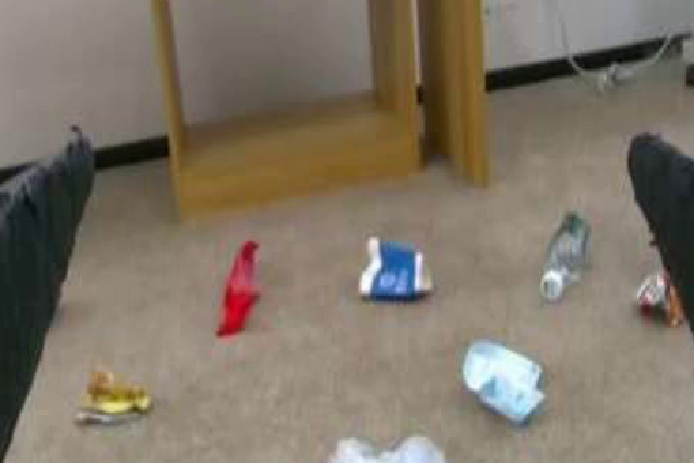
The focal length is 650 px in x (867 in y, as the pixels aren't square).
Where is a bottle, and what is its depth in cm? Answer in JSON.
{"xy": [566, 255], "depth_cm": 105.4}
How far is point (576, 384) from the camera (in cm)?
84.6
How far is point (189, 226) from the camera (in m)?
1.46
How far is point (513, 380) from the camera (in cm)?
80.6
